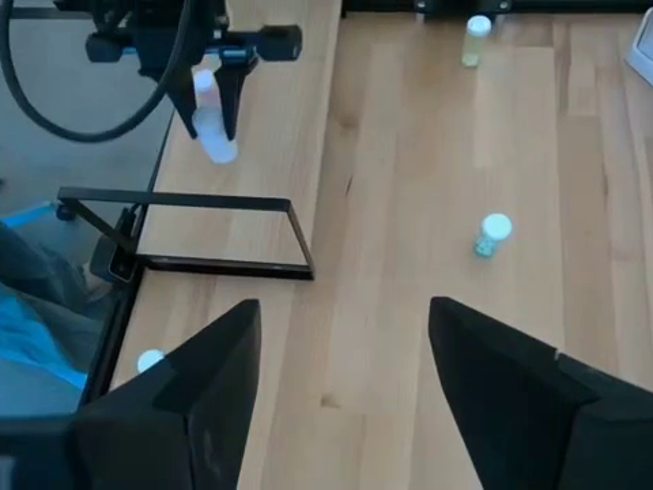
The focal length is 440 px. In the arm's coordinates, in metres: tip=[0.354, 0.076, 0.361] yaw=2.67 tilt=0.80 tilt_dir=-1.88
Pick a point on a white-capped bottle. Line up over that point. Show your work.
White-capped bottle: at (221, 149)
Spot straight below the gripper: (378, 410)
Error right in the image ≈ -0.141 m
Error up in the image ≈ 0.242 m
Image right, in the arm's axes = (cos(yaw), sin(yaw)) = (cos(2.67), sin(2.67)) = (-0.891, 0.454)
Image up, in the arm's axes = (-sin(yaw), cos(yaw)) = (-0.454, -0.891)
Move = error right × image right + error up × image up = -0.141 × (-0.891, 0.454) + 0.242 × (-0.454, -0.891) = (0.016, -0.280) m
New position = tip + move = (0.354, 0.076) + (0.016, -0.280) = (0.370, -0.204) m
Length of the move = √(0.016² + (-0.280)²) = 0.280 m
Lined up before the move (within 0.02 m)? 0.280 ≥ 0.02, so no
